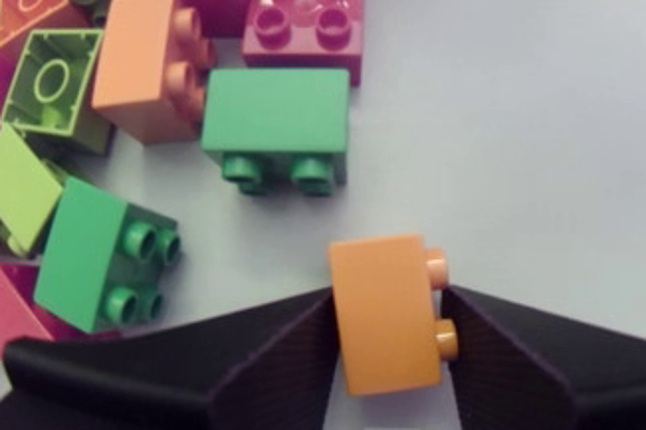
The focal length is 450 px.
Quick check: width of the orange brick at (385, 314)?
Roughly 2.0 cm.
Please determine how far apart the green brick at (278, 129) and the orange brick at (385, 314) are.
Roughly 4.4 cm.
